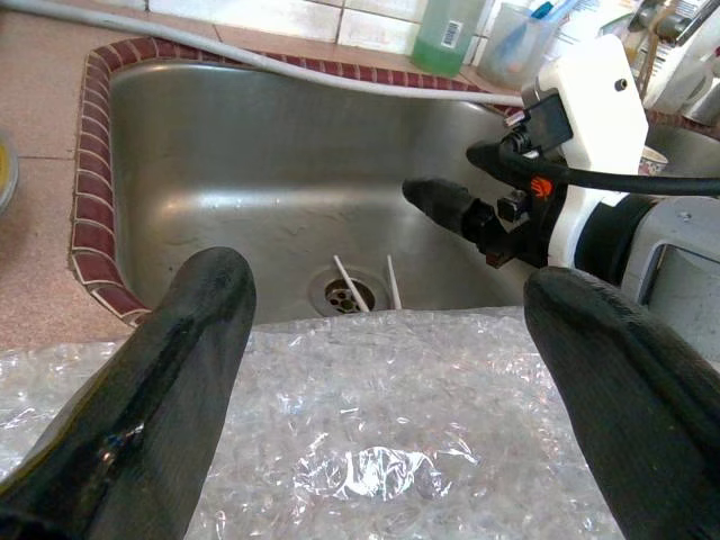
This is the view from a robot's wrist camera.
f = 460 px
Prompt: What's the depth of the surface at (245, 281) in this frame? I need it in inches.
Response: ~3.8 inches

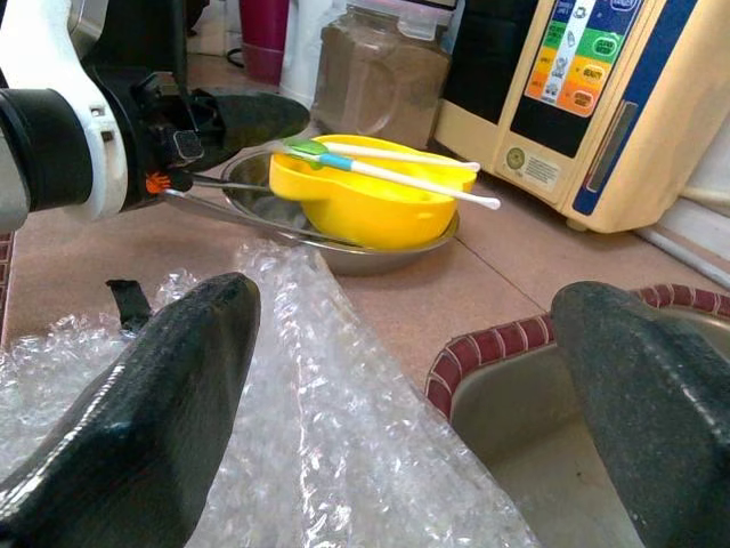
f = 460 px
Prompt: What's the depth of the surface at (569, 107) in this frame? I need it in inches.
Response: ~14.2 inches

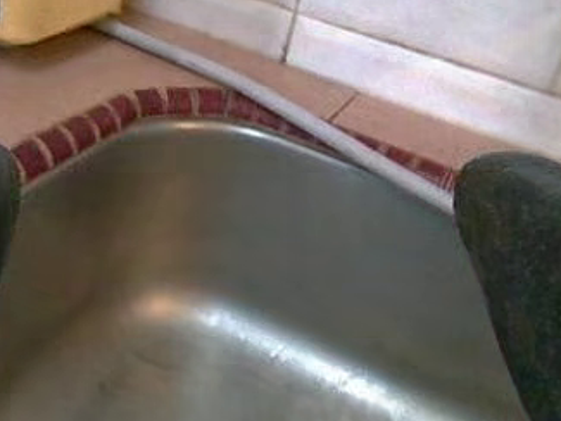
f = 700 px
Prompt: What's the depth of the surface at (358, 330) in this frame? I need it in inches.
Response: ~17.0 inches

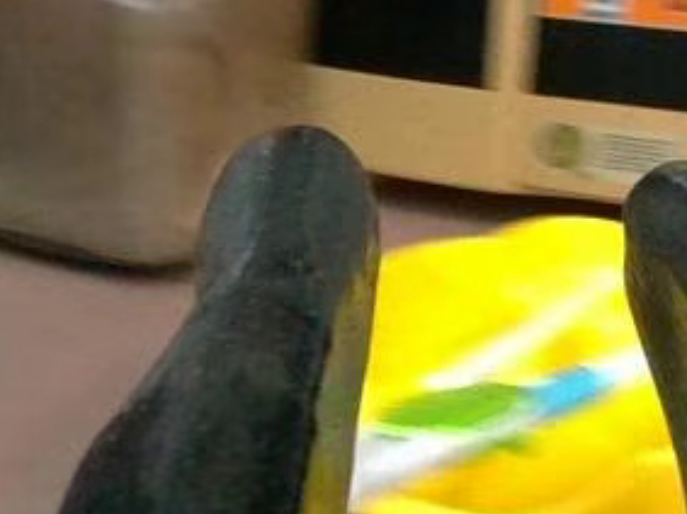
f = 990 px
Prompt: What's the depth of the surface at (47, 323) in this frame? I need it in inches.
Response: ~13.5 inches

